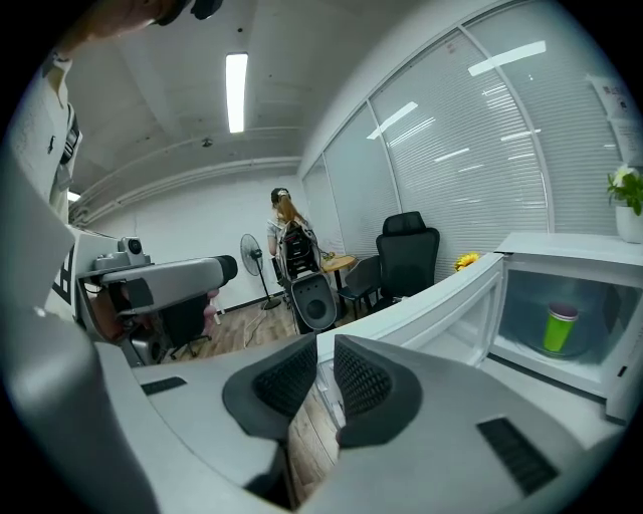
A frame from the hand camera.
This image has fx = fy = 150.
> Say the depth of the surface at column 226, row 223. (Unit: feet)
9 feet
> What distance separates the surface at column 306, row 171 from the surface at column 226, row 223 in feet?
7 feet
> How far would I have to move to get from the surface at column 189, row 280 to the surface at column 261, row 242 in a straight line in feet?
11 feet
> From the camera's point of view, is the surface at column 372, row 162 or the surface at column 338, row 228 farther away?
the surface at column 338, row 228
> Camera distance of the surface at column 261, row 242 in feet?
10 feet
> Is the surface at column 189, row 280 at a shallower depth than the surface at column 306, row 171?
yes
